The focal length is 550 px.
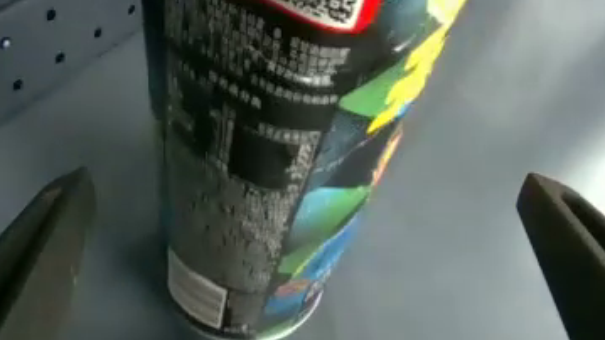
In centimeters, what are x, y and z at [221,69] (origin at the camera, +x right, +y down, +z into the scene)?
(-1.5, -1.8, 10.2)

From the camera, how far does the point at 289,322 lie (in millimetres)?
193

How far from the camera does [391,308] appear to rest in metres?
0.224

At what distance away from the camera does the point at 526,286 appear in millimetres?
241

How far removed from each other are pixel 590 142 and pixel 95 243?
10.17 inches

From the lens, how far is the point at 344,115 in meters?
0.108

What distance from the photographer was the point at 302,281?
16.5cm

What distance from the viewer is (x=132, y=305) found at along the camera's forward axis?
207 millimetres

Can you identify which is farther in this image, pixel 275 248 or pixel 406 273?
pixel 406 273

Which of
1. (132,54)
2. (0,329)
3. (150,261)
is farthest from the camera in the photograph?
(132,54)

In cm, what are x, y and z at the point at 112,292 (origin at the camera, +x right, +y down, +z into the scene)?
(-7.4, 4.8, 20.9)

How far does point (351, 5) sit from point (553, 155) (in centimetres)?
24.3

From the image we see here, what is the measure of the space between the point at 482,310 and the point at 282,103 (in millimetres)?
165

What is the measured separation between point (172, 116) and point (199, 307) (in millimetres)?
81

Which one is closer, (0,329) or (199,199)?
(0,329)

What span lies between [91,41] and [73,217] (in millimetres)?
196

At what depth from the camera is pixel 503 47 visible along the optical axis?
1.155ft

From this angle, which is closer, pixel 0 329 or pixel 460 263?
pixel 0 329

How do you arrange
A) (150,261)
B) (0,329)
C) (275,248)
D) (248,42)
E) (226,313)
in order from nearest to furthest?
1. (0,329)
2. (248,42)
3. (275,248)
4. (226,313)
5. (150,261)

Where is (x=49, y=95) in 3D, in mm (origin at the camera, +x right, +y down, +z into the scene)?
(-122, -36, 264)

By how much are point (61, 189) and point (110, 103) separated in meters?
0.169

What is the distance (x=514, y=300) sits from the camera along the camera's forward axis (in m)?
0.236

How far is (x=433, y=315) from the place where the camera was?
226 mm
